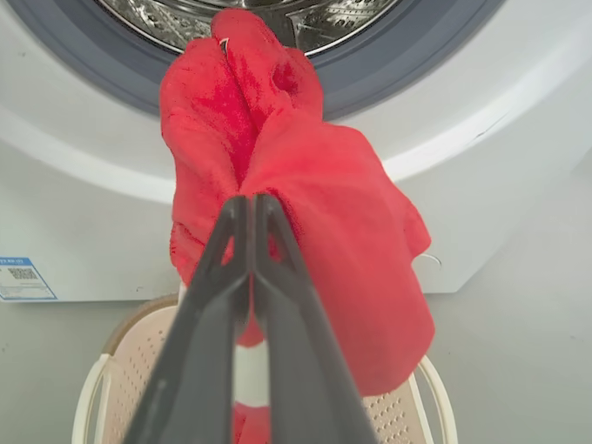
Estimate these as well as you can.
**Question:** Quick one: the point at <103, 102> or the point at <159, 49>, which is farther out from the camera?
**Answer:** the point at <159, 49>

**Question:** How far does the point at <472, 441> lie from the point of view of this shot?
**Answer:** 53.7 cm

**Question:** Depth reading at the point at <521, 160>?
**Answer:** 38.9 cm

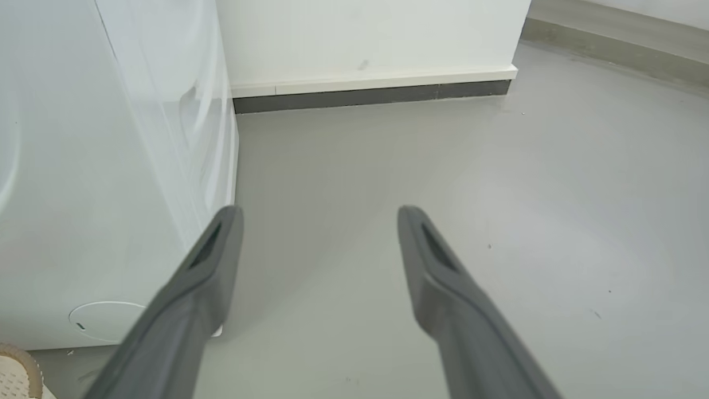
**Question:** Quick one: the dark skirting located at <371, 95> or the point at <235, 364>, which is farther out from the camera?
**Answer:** the dark skirting located at <371, 95>

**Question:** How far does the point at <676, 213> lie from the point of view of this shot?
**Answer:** 77.2 cm

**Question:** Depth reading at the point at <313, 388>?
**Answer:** 50.5 cm

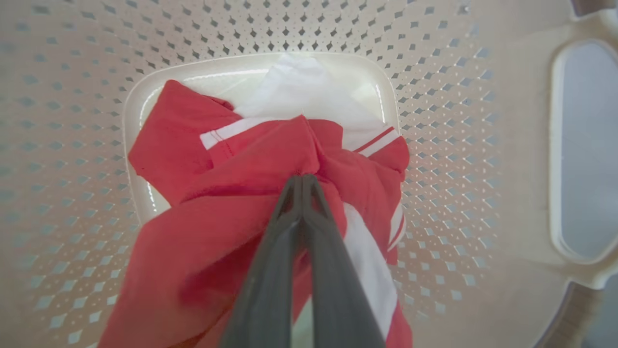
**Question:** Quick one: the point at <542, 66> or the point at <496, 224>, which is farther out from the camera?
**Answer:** the point at <496, 224>

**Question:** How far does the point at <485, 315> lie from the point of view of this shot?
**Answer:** 13.3 cm

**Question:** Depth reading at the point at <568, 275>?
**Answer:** 10.6 cm

